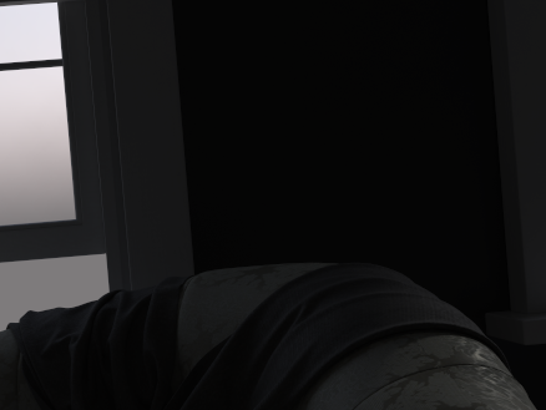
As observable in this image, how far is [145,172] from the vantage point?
305 cm

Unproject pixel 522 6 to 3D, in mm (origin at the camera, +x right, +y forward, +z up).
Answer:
(696, 3217, 554)

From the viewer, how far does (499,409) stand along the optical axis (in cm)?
160

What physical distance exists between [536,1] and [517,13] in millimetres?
62

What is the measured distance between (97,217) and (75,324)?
632 millimetres

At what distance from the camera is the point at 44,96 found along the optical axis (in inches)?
123

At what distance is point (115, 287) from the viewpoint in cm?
306

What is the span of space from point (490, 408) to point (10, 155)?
1888 mm

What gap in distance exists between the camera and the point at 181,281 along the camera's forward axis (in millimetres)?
2540

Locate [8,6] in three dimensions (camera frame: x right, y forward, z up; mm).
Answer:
(-752, 3113, 564)

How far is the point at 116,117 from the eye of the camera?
306cm

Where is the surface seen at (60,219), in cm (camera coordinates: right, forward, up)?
(-61, 312, -4)

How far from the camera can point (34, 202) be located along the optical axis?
10.2 feet

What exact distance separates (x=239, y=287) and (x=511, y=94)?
4.00ft

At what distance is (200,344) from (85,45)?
1.16 meters

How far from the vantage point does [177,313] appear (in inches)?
95.8

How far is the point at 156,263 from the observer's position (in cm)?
304
